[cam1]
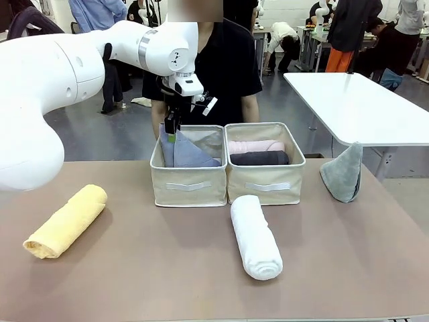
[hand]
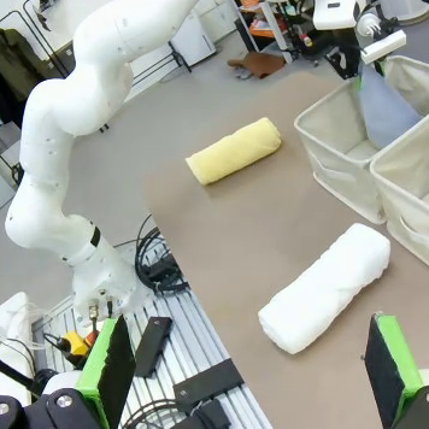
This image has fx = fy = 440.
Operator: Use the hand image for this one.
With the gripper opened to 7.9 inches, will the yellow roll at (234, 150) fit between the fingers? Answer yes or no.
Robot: Yes.
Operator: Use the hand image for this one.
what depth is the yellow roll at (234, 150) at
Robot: Approx. 38.1 inches.
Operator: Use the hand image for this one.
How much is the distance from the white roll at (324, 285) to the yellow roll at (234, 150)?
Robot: Approx. 17.9 inches.
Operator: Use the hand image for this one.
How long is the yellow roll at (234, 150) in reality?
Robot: Approx. 8.4 inches.
